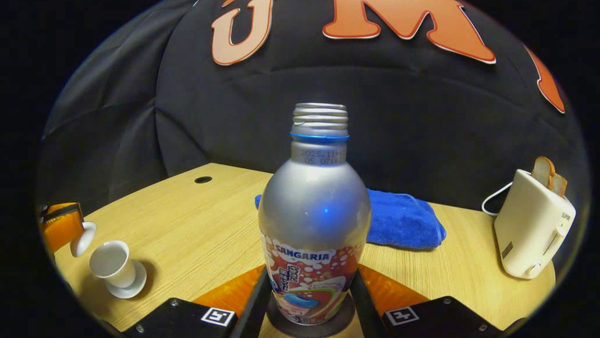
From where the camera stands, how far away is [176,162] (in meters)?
0.551

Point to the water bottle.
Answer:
[313, 218]

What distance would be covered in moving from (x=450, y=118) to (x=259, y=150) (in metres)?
0.445

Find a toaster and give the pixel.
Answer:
(532, 230)

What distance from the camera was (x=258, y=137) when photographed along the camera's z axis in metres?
0.462

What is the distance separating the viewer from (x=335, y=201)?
0.074 metres

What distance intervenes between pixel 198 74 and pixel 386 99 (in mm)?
530

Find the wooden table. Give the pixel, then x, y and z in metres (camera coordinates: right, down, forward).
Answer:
[185,224], at (-0.191, 0.098, 0.256)

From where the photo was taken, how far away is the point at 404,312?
0.052m

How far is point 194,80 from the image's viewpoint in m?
0.457

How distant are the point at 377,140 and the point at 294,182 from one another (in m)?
0.301

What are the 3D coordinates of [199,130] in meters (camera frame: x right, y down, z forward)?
(-0.312, -0.144, 0.515)

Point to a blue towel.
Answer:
(401, 221)

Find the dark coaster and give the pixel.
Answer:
(311, 331)

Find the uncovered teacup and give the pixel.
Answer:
(111,262)

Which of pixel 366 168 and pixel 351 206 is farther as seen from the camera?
pixel 366 168

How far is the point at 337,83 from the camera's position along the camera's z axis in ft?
1.044

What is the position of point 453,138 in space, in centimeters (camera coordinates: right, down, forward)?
(27.8, -7.3, 25.3)

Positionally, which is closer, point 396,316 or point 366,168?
point 396,316

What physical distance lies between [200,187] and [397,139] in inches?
17.31

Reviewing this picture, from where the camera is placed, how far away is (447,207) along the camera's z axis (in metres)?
0.301

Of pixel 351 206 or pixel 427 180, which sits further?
pixel 427 180

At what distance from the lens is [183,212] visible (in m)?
0.292
